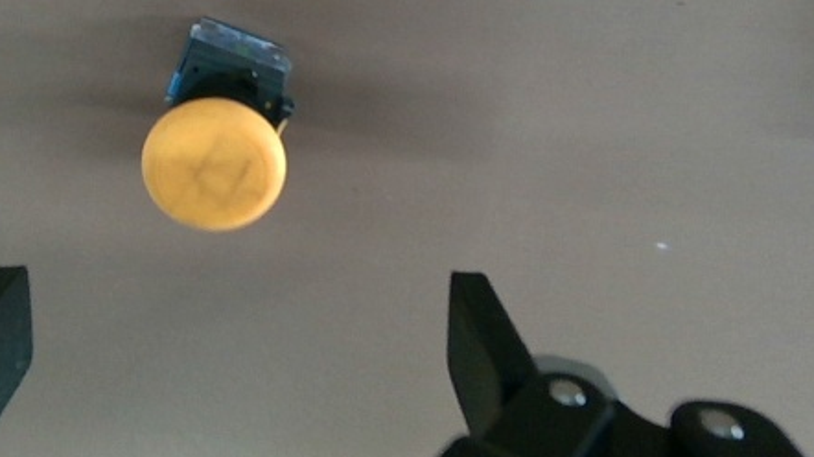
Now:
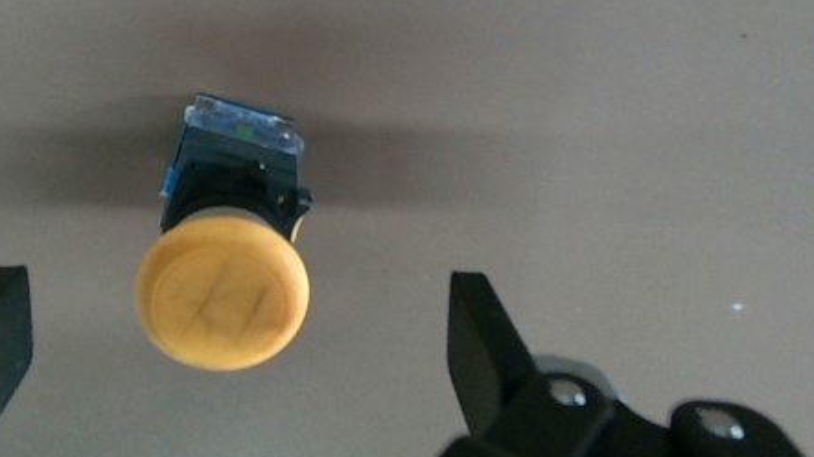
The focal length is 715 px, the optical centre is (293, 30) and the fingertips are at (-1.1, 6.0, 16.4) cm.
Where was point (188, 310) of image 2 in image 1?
[186, 174]
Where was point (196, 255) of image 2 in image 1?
[195, 127]
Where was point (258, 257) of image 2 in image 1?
[246, 133]
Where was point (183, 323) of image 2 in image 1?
[180, 185]
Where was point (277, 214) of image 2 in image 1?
[264, 113]
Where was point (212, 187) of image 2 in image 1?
[211, 86]
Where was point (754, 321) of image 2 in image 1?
[676, 259]
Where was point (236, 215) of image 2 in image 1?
[230, 101]
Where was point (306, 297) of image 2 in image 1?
[283, 172]
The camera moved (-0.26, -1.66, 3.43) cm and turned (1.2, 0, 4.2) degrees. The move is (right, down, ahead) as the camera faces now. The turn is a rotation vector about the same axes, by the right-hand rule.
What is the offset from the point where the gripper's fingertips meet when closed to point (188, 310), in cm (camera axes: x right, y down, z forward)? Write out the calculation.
Same point in image 1: (186, 174)
Lens distortion: small
Corrected for the turn = (186, 174) rotated by (-1.2, 0, -4.2) degrees = (197, 197)
Disparity in y = 197 − 310 = -113 px
Pixels from centre = 197 − 30 = 167 px
Depth = (focal length × move down − pixels from centre × move ahead) ÷ disparity = (715 × (-1.66) − 167 × 3.43) ÷ (-113) = (-1186.9 − 572.81) ÷ (-113) = -1759.71 ÷ (-113) = 15.6 cm
Right of the camera = (x − centre x) × depth ÷ focal length = (188 − 293) × 15.6 ÷ 715 = -2.3 cm
Down from the camera = (y − centre y) × depth ÷ focal length = (310 − 30) × 15.6 ÷ 715 = 6.1 cm
Offset = (right, down, depth) − fingertips = (-2.3, 6.1, 15.6) − (-1.1, 6.0, 16.4) = (-1.2, 0.1, -0.8) cm
If I closed now, would that point be between the fingertips? yes
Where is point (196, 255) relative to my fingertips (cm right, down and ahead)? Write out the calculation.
Same point in image 1: (195, 127)
Lens distortion: small
Corrected for the turn = (195, 127) rotated by (-1.2, 0, -4.2) degrees = (203, 149)
Disparity in y = 149 − 255 = -106 px
Pixels from centre = 149 − 30 = 119 px
Depth = (focal length × move down − pixels from centre × move ahead) ÷ disparity = (715 × (-1.66) − 119 × 3.43) ÷ (-106) = (-1186.9 − 408.17) ÷ (-106) = -1595.07 ÷ (-106) = 15.0 cm
Right of the camera = (x − centre x) × depth ÷ focal length = (196 − 293) × 15.0 ÷ 715 = -2.0 cm
Down from the camera = (y − centre y) × depth ÷ focal length = (255 − 30) × 15.0 ÷ 715 = 4.7 cm
Offset = (right, down, depth) − fingertips = (-2.0, 4.7, 15.0) − (-1.1, 6.0, 16.4) = (-0.9, -1.3, -1.4) cm
If I closed now, would that point be between the fingertips? maybe
